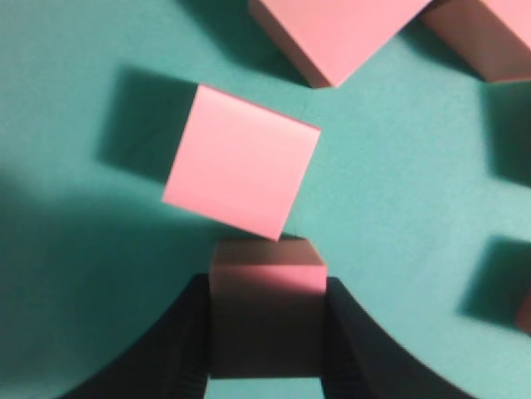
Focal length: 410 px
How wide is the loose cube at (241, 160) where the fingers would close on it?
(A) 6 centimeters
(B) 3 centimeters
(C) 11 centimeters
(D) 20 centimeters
B
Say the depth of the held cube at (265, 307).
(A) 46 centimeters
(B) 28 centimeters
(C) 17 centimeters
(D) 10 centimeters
D
